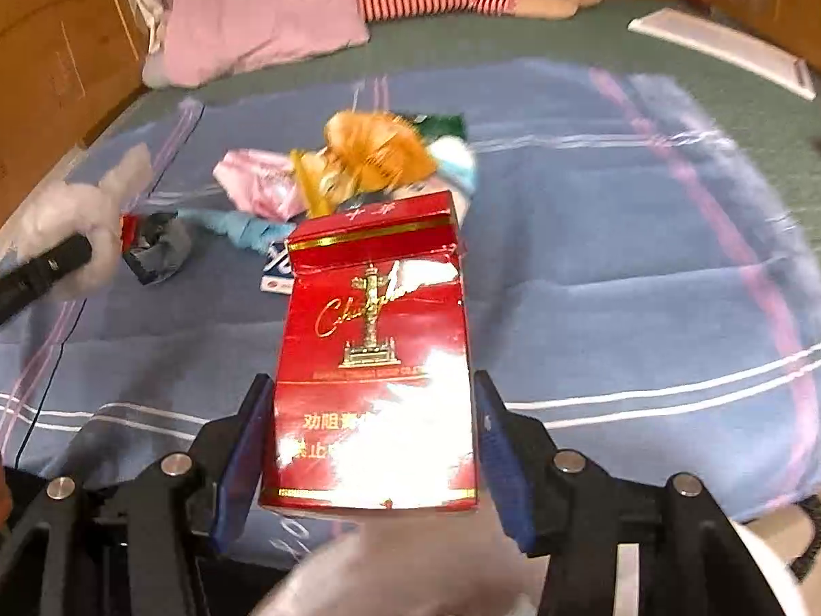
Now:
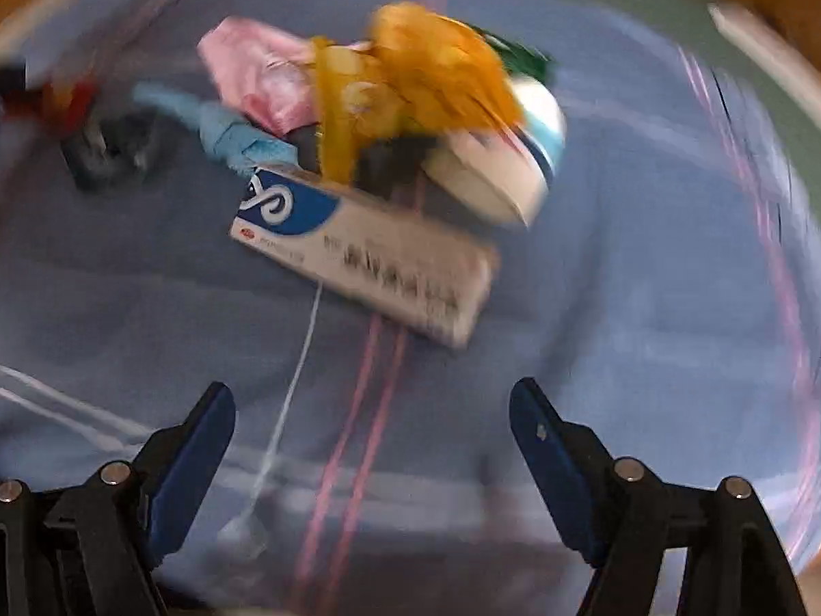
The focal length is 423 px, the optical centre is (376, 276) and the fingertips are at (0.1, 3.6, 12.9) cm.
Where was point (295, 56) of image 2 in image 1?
[283, 167]
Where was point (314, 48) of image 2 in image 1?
[293, 158]
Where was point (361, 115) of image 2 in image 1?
[331, 193]
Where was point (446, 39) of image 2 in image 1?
[375, 128]
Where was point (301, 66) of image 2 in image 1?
[288, 174]
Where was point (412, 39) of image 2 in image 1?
[352, 134]
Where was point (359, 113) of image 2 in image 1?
[330, 193]
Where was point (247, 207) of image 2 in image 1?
[269, 268]
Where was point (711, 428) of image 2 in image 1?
[657, 340]
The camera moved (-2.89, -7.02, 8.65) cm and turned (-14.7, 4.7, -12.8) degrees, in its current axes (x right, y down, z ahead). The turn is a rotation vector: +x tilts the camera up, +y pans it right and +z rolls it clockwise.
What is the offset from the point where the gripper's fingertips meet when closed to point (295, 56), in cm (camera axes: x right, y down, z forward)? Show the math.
Same point in image 1: (283, 167)
Lens distortion: too large to triangulate
Estimated depth ≈ 25.6 cm
Right of the camera ≈ -5.5 cm
Down from the camera ≈ -15.0 cm
From the fingertips = (right, down, depth) − fingertips = (-5.5, -15.0, 25.6) − (0.1, 3.6, 12.9) = (-5.6, -18.6, 12.7) cm
Between the fingers? no
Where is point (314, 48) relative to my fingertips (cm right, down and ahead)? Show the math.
Same point in image 1: (293, 158)
Lens distortion: too large to triangulate
Estimated depth ≈ 23.5 cm
Right of the camera ≈ -3.8 cm
Down from the camera ≈ -14.3 cm
From the fingertips = (right, down, depth) − fingertips = (-3.8, -14.3, 23.5) − (0.1, 3.6, 12.9) = (-3.9, -17.9, 10.6) cm
Between the fingers? no
